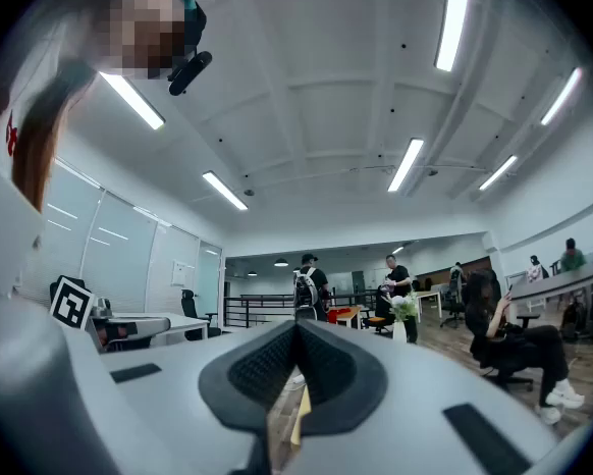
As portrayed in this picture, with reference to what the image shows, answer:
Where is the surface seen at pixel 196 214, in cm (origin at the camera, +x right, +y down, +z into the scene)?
(-242.5, -57.3, 332.2)

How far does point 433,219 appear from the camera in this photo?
3299 millimetres

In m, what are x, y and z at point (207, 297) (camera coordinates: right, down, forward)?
(-2.171, 1.433, 3.266)

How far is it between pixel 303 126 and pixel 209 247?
3417 millimetres

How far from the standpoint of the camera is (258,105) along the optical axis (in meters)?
1.903

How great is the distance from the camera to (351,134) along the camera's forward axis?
7.997 ft

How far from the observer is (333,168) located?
326.1 centimetres

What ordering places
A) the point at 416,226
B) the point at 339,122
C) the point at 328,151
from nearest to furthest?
the point at 339,122 < the point at 328,151 < the point at 416,226

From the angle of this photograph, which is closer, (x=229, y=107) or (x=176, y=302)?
(x=229, y=107)

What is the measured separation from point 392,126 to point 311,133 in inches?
57.23

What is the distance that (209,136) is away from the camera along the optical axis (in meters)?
2.191

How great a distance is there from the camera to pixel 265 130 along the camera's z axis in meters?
2.358

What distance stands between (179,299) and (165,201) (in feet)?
6.577

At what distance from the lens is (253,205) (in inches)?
169.60

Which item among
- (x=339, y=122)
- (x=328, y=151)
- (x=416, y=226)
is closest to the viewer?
(x=339, y=122)

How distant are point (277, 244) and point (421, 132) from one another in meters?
3.968

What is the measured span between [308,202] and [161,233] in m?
3.525

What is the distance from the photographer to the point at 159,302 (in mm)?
2021

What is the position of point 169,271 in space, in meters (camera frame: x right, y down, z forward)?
(-2.388, 0.620, 2.363)

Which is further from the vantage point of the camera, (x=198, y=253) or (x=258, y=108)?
(x=198, y=253)

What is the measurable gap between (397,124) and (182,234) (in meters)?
4.636

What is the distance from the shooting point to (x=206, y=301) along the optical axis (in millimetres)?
3209

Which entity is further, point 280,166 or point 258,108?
point 280,166
